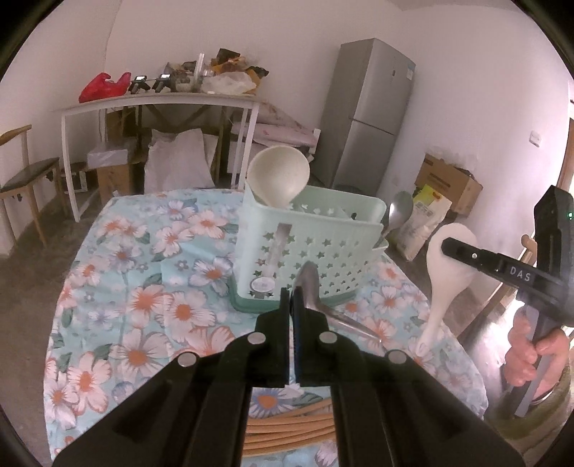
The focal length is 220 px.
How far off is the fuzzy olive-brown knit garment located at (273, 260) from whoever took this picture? not in this picture
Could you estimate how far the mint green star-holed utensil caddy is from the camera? 205 mm
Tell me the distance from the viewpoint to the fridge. 1679 mm
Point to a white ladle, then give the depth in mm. (277, 176), 199 mm
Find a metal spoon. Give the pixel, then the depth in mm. (396, 212), 252 mm
